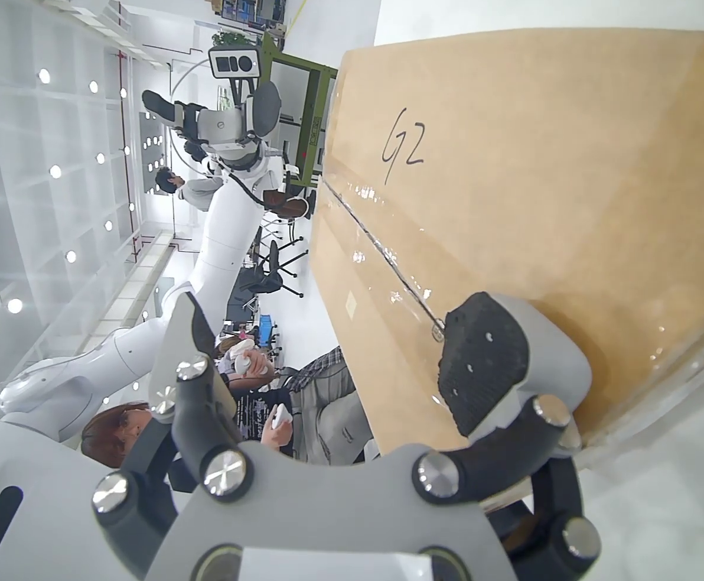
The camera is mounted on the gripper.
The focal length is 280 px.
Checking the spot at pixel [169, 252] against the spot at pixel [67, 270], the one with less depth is the spot at pixel [67, 270].
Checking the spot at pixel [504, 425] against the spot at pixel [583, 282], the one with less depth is the spot at pixel [504, 425].
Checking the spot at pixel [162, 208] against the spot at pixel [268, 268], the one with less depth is the spot at pixel [268, 268].
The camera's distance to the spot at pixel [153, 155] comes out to 18.2ft.
